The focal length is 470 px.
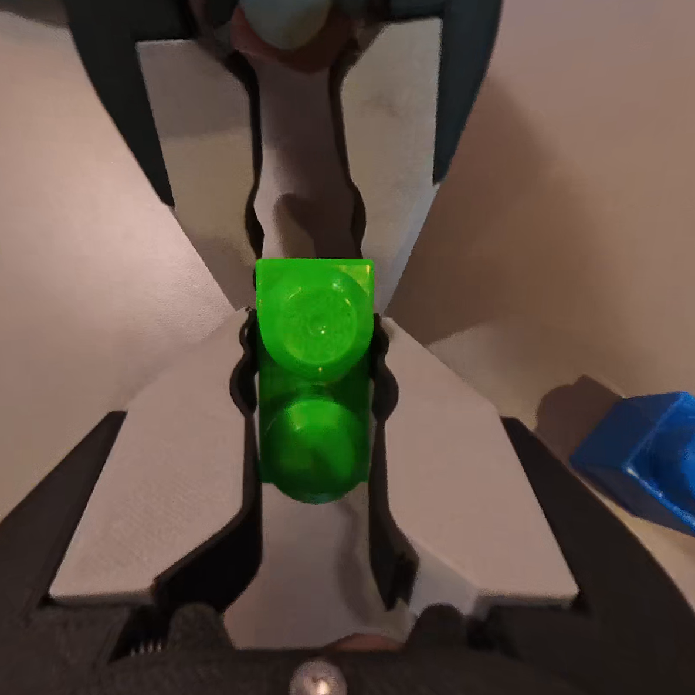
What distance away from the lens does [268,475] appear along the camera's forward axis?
0.114m

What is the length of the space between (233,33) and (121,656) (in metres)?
0.157

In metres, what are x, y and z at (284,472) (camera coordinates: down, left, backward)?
(0.030, 0.016, -0.111)

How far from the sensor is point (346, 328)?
109 millimetres

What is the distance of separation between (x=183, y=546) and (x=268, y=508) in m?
0.123

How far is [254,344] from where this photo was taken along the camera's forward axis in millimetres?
126

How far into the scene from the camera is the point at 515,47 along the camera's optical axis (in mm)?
208

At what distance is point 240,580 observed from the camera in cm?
7.2

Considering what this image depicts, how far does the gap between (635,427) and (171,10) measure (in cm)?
17.3

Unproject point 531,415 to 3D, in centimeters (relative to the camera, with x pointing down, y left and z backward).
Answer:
(2.7, -6.9, -18.5)

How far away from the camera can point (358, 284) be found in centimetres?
11.5

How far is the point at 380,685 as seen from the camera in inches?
1.93

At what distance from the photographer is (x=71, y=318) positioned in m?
0.198

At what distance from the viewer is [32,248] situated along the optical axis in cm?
20.4

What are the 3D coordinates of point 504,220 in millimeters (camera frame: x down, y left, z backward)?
(-51, -62, -197)
